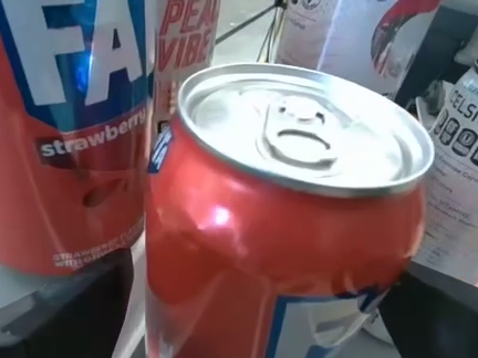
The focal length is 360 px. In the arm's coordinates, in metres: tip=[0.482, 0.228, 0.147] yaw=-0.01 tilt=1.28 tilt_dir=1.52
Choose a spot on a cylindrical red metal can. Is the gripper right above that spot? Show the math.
Cylindrical red metal can: pixel (290, 164)
Where the gripper would land: (251, 264)
Offset right in the image ≈ -0.002 m
Offset up in the image ≈ -0.016 m (measured parallel to the ground, though from here the point appears above the landing spot)
Image right, in the arm's axes = (cos(yaw), sin(yaw)) = (cos(-0.01), sin(-0.01)) = (1.000, -0.010)
Image up, in the arm's axes = (-sin(yaw), cos(yaw)) = (0.010, 1.000)
Move = offset right × image right + offset up × image up = -0.002 × (1.000, -0.010) + (-0.016) × (0.010, 1.000) = (-0.002, -0.016) m
New position = tip + move = (0.482, 0.228) + (-0.002, -0.016) = (0.480, 0.212) m
Length of the move = √((-0.002)² + (-0.016)²) = 0.016 m
Lined up (within 0.02 m)? 0.016 < 0.02, so yes
